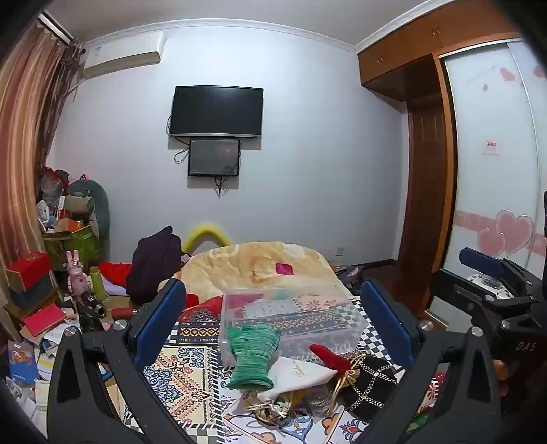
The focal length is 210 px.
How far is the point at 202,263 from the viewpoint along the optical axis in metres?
0.928

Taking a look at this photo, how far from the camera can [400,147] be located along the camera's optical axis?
6.689ft

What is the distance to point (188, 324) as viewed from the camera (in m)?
0.394

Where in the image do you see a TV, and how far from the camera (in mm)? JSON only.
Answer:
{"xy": [216, 111], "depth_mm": 1427}

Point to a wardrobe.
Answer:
[479, 170]

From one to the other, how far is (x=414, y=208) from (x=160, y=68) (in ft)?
9.549

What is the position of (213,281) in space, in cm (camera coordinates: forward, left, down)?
(83.8, 25.3, 25.8)

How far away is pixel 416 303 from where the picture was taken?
1519 mm

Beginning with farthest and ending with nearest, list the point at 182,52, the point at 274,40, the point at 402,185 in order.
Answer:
the point at 402,185 > the point at 274,40 > the point at 182,52

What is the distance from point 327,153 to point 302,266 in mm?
1224

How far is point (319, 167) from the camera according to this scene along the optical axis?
71.43 inches

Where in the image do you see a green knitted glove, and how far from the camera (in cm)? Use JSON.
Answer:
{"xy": [254, 355], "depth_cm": 23.8}

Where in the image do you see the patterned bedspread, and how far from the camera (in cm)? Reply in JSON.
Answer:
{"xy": [191, 375], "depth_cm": 26.2}

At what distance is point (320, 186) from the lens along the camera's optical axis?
1.853 meters

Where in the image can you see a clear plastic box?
(291, 317)

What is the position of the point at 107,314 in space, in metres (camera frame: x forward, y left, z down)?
(0.640, 0.732, 0.414)

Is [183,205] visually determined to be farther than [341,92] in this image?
No

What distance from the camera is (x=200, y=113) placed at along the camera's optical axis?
139.9 cm

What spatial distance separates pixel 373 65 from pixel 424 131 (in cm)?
89.3

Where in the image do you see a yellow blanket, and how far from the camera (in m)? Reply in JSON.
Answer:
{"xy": [259, 266], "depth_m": 0.927}

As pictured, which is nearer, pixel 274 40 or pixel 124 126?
pixel 124 126

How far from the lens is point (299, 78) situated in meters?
1.599

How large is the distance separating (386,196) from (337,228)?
28.64 inches
